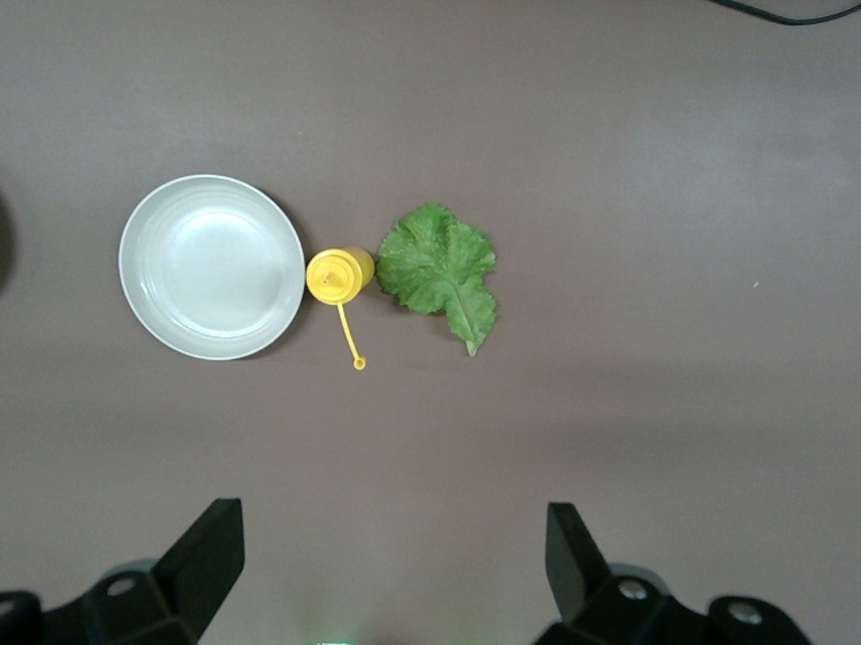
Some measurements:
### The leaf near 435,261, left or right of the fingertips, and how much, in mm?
Right by 16 mm.

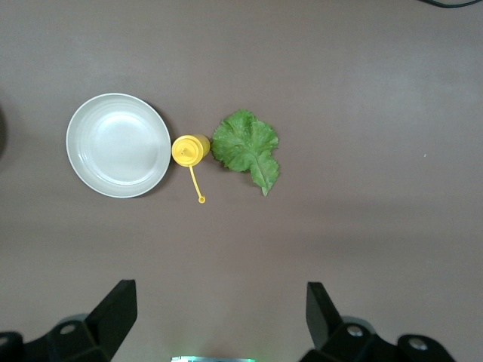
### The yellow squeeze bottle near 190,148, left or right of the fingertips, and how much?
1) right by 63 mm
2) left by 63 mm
2

